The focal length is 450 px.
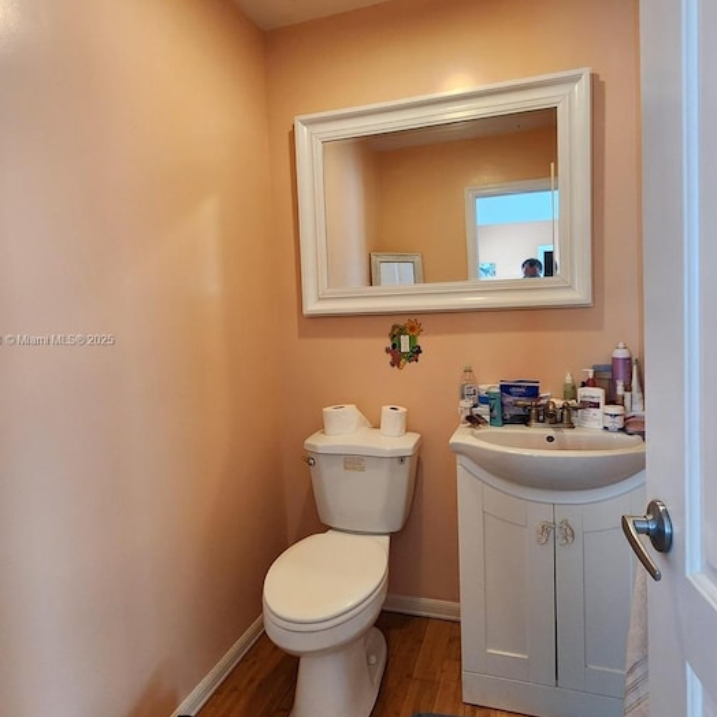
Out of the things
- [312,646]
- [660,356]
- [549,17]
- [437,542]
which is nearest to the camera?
[660,356]

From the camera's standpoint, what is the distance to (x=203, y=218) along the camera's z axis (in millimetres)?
1514

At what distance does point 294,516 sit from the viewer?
2.03m

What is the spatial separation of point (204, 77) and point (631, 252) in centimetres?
156

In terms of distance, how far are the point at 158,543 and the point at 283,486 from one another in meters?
0.72

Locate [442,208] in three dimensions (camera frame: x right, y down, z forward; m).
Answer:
(0.32, -0.57, 1.69)

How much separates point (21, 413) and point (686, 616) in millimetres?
1203

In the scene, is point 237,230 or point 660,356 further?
point 237,230

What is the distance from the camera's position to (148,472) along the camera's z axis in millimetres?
1307

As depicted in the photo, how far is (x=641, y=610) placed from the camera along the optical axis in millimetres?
830

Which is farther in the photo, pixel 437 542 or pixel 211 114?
pixel 437 542

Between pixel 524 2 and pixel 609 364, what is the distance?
4.27 ft

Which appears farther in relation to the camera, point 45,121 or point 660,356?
point 45,121

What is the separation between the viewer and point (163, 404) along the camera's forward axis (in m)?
1.36

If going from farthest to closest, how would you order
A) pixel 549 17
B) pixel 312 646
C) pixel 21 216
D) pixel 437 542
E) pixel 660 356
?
pixel 437 542 > pixel 549 17 > pixel 312 646 > pixel 21 216 > pixel 660 356

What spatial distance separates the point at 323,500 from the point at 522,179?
1381mm

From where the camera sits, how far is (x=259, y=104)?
1.82 meters

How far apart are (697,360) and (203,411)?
1365 mm

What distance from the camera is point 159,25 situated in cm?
133

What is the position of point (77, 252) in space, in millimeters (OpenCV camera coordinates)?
(-666, -254, 1095)

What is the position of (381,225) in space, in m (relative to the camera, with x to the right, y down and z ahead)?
(0.09, -0.53, 1.77)

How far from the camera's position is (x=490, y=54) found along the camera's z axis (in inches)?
61.6

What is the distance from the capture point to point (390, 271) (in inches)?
69.6
